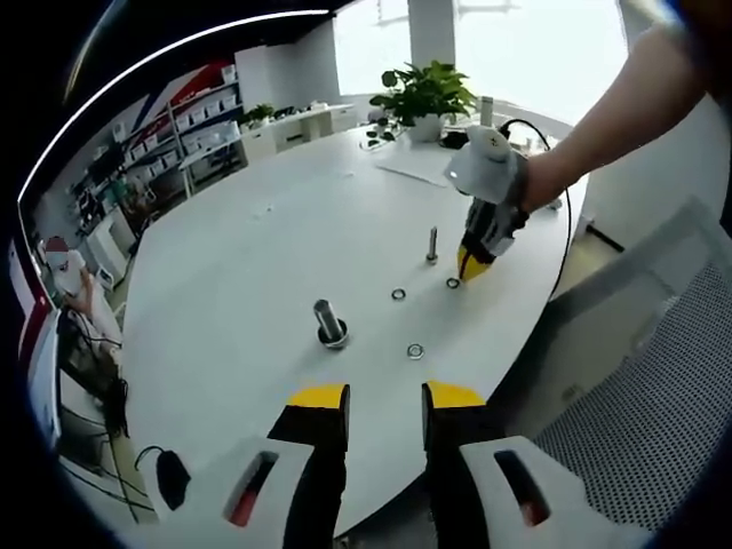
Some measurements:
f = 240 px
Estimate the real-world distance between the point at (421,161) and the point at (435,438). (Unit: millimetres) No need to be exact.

759 millimeters

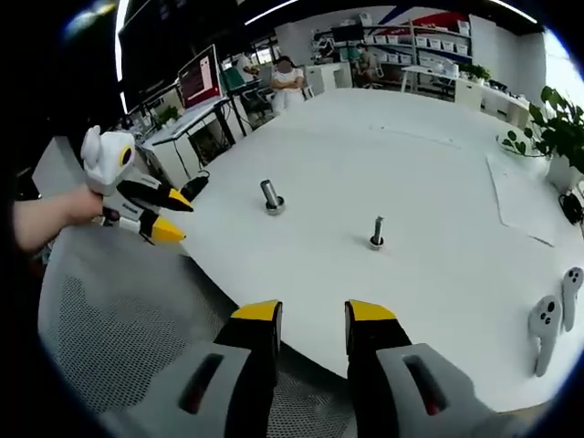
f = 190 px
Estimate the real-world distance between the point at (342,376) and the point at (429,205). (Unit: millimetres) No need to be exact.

298 millimeters

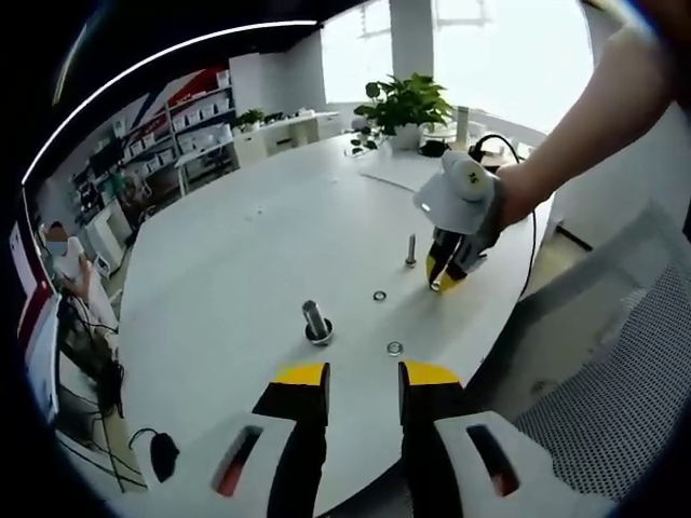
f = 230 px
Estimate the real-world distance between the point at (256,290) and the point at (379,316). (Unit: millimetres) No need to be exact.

211 millimeters

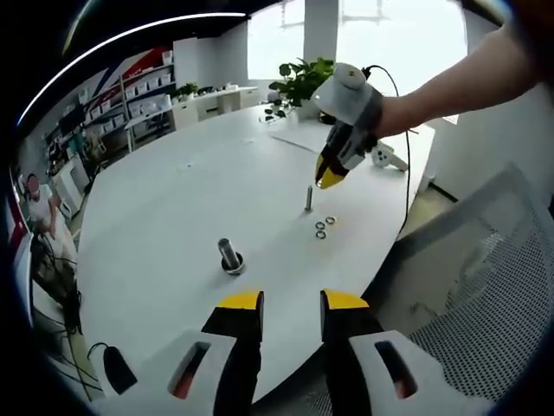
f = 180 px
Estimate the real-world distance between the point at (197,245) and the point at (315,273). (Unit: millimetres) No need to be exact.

219 millimeters

